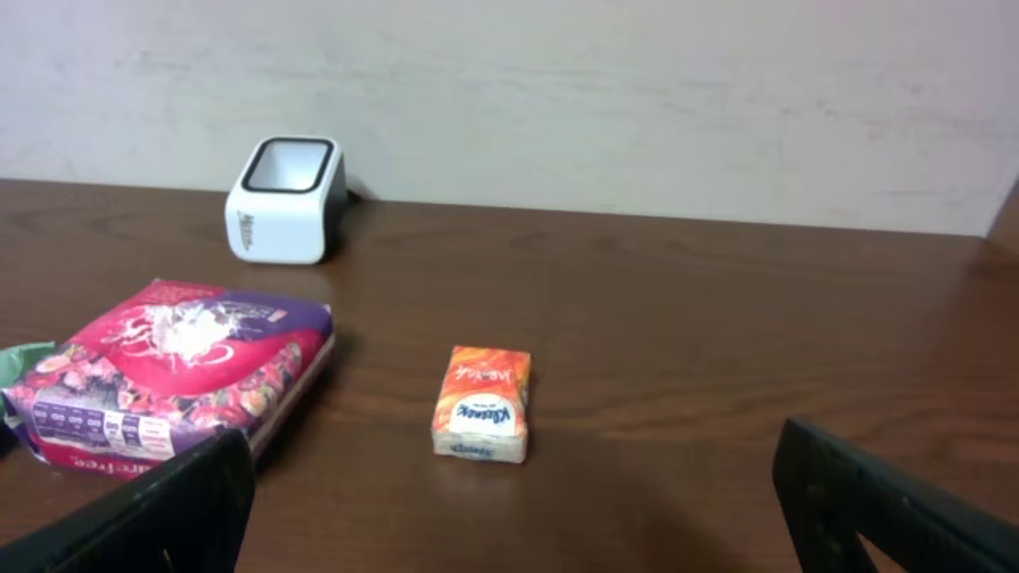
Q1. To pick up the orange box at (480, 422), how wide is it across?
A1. Best guess: 4.9 cm.

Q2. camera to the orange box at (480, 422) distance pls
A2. Approximately 28.7 cm.

